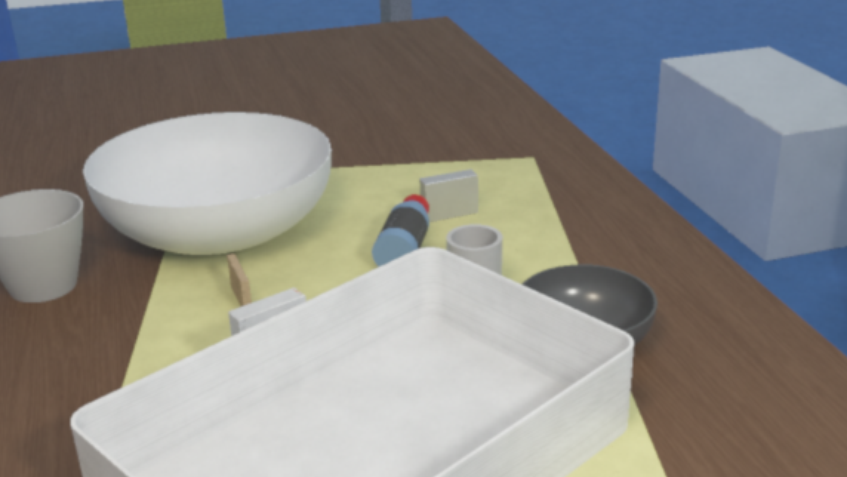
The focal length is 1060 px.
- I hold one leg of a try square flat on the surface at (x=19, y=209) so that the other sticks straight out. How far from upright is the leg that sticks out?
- 78°
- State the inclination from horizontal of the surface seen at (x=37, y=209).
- 78°
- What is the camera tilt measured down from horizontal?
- 27°
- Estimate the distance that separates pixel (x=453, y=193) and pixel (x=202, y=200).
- 0.282 meters
